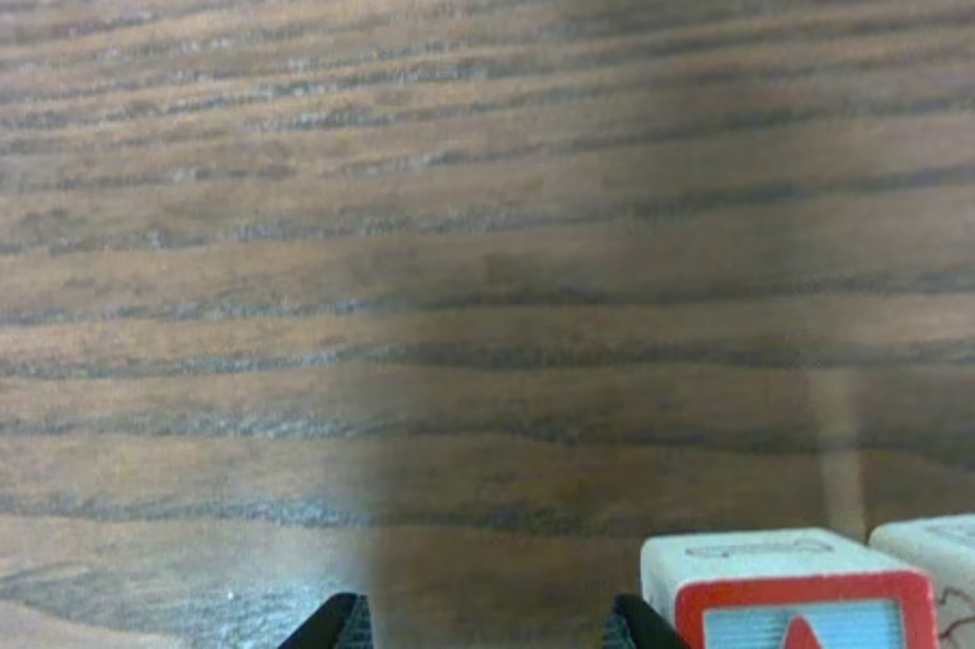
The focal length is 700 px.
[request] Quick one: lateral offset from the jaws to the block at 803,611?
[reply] Right by 0.04 meters
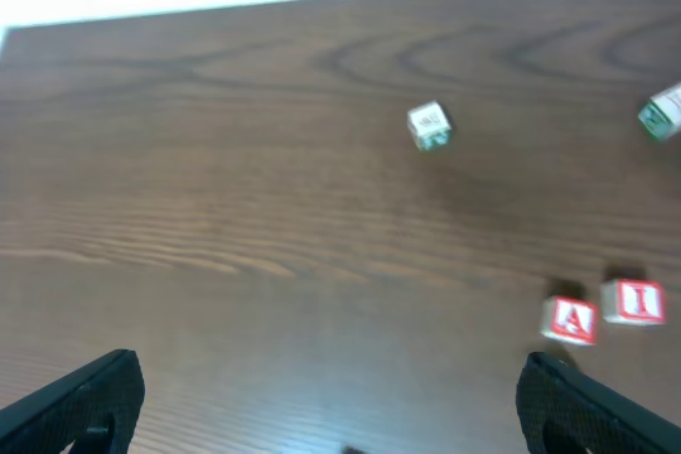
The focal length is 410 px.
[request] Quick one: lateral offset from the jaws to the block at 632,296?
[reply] Right by 0.24 meters
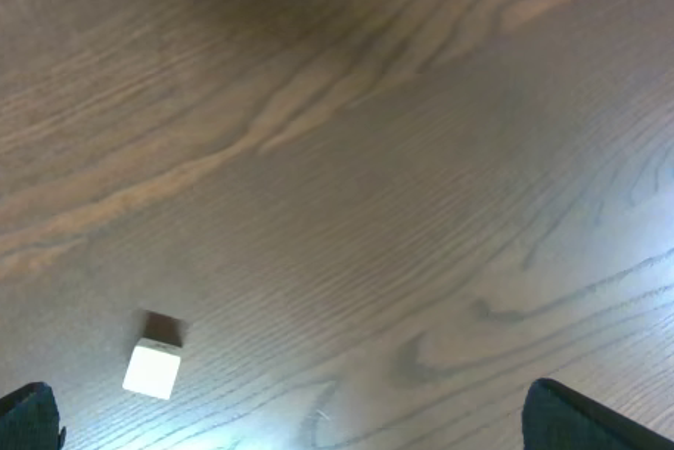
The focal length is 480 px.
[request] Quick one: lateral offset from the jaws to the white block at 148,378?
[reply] Left by 0.09 meters
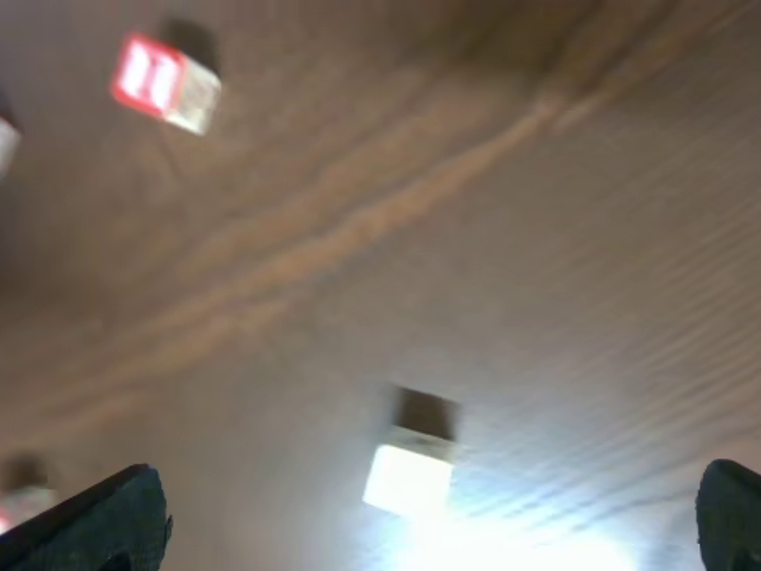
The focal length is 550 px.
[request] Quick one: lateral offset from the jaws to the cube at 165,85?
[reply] Left by 0.12 meters
